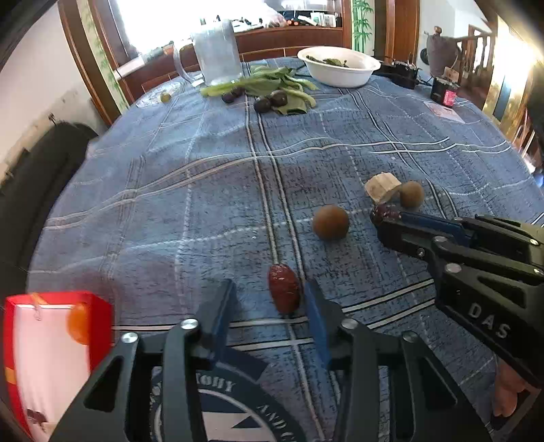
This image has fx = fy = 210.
[request] Compare the depth of the point at (244, 317) and the point at (140, 142); which is closer to the camera?
[reply] point at (244, 317)
[request] Compare the depth of the point at (159, 201) and the point at (238, 337); which is closer to the camera?
[reply] point at (238, 337)
[request] Compare the depth of the point at (311, 364) and the point at (295, 214); which is closer to the camera?
[reply] point at (311, 364)
[request] how far away is the point at (239, 256) from the camera in this shot
[meters] Roughly is fine. Number only.
[reply] 0.14
